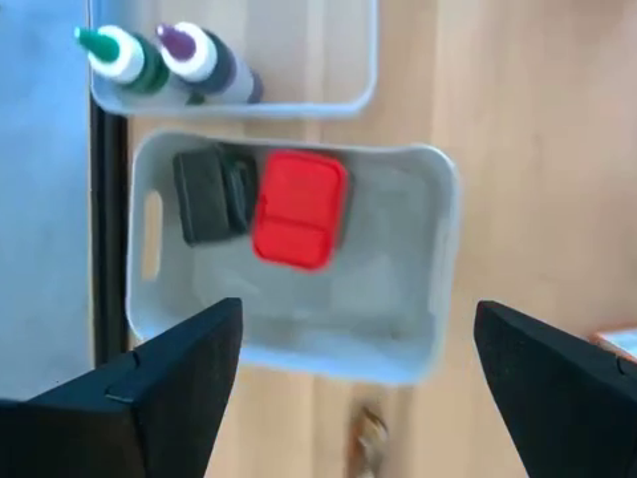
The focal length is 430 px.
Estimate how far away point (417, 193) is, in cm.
31.6
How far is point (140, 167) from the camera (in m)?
0.27
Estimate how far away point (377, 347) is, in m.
0.29
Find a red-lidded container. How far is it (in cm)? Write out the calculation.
Pixel: (305, 177)
Endpoints: (288, 264), (311, 153)
Apparent size = √((311 − 288)² + (264 − 153)²) = 113 px
Actual size ≈ 6.5 cm
Depth = focal length × actual size ÷ apparent size = 430 × 6.5 ÷ 113 = 24.7 cm
